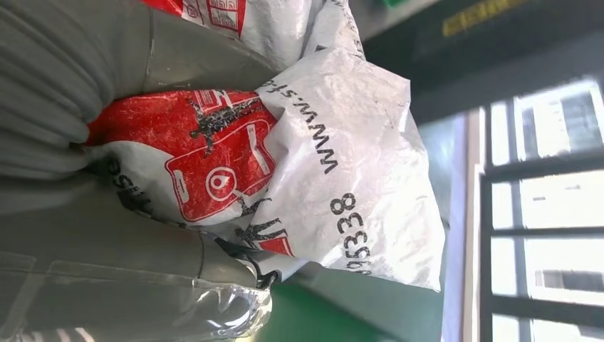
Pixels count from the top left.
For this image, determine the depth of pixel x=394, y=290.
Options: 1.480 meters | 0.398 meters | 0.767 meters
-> 0.398 meters
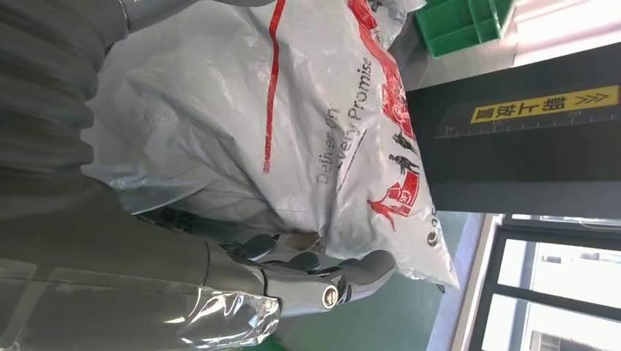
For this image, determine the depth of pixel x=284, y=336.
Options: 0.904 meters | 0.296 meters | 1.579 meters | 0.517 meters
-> 0.296 meters
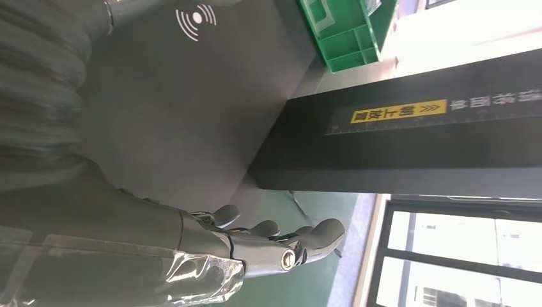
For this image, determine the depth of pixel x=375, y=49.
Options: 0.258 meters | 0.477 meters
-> 0.477 meters
